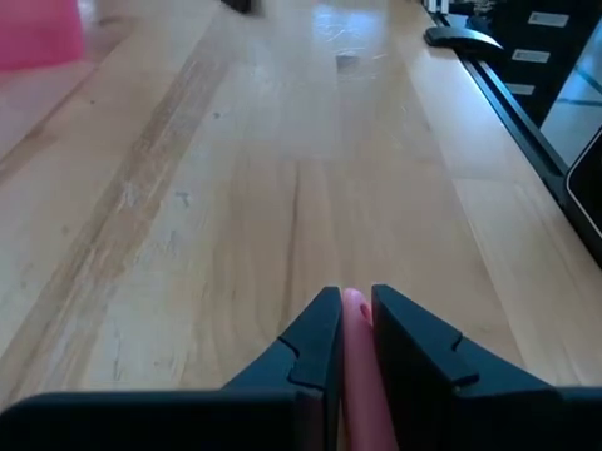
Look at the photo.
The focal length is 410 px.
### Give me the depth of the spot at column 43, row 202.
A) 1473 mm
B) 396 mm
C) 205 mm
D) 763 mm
C) 205 mm

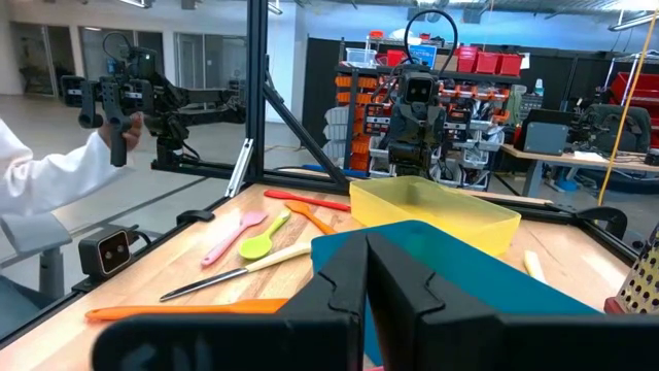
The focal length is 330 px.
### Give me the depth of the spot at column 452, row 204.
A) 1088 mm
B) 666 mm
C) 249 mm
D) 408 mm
B) 666 mm

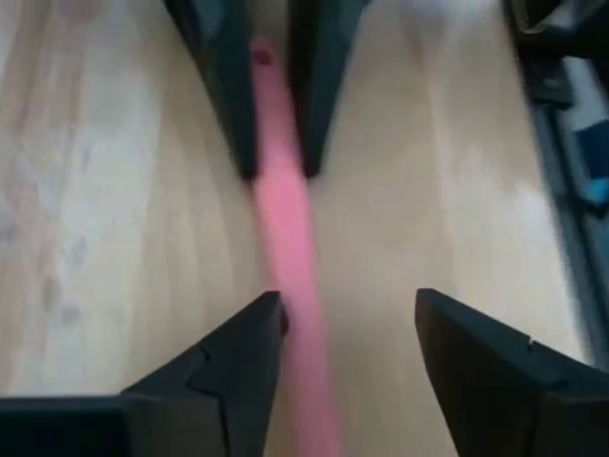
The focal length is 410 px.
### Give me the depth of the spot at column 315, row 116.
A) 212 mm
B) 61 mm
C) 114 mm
C) 114 mm

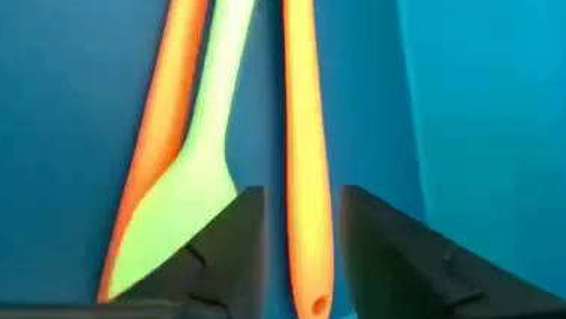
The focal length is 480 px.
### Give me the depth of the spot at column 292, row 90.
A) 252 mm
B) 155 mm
B) 155 mm

